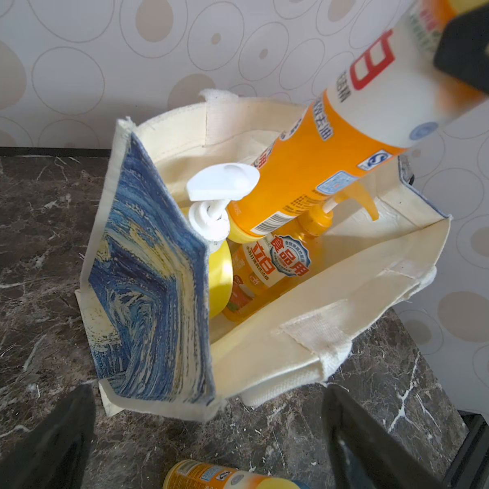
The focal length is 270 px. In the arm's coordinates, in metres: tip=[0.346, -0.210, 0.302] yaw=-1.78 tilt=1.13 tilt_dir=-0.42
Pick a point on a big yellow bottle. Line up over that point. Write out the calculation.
Big yellow bottle: pixel (386, 102)
Spot straight below the gripper: (175, 410)
Error right in the picture ≈ 0.061 m
Error up in the picture ≈ 0.111 m
Picture right, in the arm's axes = (cos(yaw), sin(yaw)) = (cos(-1.78), sin(-1.78)) = (-0.208, -0.978)
Picture up, in the arm's axes = (-sin(yaw), cos(yaw)) = (0.978, -0.208)
Move = error right · picture right + error up · picture up = 0.061 · (-0.208, -0.978) + 0.111 · (0.978, -0.208) = (0.096, -0.083) m
New position = tip + move = (0.346, -0.210) + (0.096, -0.083) = (0.442, -0.293) m
Length of the move = √(0.096² + (-0.083)²) = 0.127 m
Lined up to begin with (within 0.02 m)? 0.127 ≥ 0.02, so no
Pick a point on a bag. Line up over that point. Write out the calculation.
Bag: pixel (288, 347)
Spot straight below the gripper: (175, 410)
Error right in the picture ≈ 0.065 m
Error up in the picture ≈ 0.032 m
Picture right, in the arm's axes = (cos(yaw), sin(yaw)) = (cos(-1.78), sin(-1.78)) = (-0.208, -0.978)
Picture up, in the arm's axes = (-sin(yaw), cos(yaw)) = (0.978, -0.208)
Move = error right · picture right + error up · picture up = 0.065 · (-0.208, -0.978) + 0.032 · (0.978, -0.208) = (0.018, -0.070) m
New position = tip + move = (0.346, -0.210) + (0.018, -0.070) = (0.364, -0.280) m
Length of the move = √(0.018² + (-0.070)²) = 0.072 m
Lined up to begin with (within 0.02 m)? 0.072 ≥ 0.02, so no
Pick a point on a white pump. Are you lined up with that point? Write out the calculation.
White pump: pixel (225, 182)
Spot straight below the gripper: (175, 410)
Error right in the picture ≈ 0.013 m
Error up in the picture ≈ 0.109 m
Picture right, in the arm's axes = (cos(yaw), sin(yaw)) = (cos(-1.78), sin(-1.78)) = (-0.208, -0.978)
Picture up, in the arm's axes = (-sin(yaw), cos(yaw)) = (0.978, -0.208)
Move = error right · picture right + error up · picture up = 0.013 · (-0.208, -0.978) + 0.109 · (0.978, -0.208) = (0.104, -0.035) m
New position = tip + move = (0.346, -0.210) + (0.104, -0.035) = (0.450, -0.245) m
Length of the move = √(0.104² + (-0.035)²) = 0.110 m
Lined up (within 0.02 m)? 0.110 ≥ 0.02, so no
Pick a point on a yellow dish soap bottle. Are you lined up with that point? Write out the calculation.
Yellow dish soap bottle: pixel (272, 262)
Spot straight below the gripper: (175, 410)
Error right in the picture ≈ 0.144 m
Error up in the picture ≈ 0.164 m
Picture right, in the arm's axes = (cos(yaw), sin(yaw)) = (cos(-1.78), sin(-1.78)) = (-0.208, -0.978)
Picture up, in the arm's axes = (-sin(yaw), cos(yaw)) = (0.978, -0.208)
Move = error right · picture right + error up · picture up = 0.144 · (-0.208, -0.978) + 0.164 · (0.978, -0.208) = (0.130, -0.175) m
New position = tip + move = (0.346, -0.210) + (0.130, -0.175) = (0.476, -0.385) m
Length of the move = √(0.130² + (-0.175)²) = 0.218 m
Lined up (within 0.02 m)? 0.218 ≥ 0.02, so no
